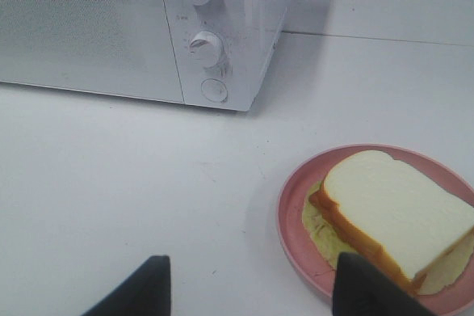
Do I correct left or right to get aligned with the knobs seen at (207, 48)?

Left

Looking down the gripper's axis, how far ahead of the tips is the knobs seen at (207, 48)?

384 millimetres

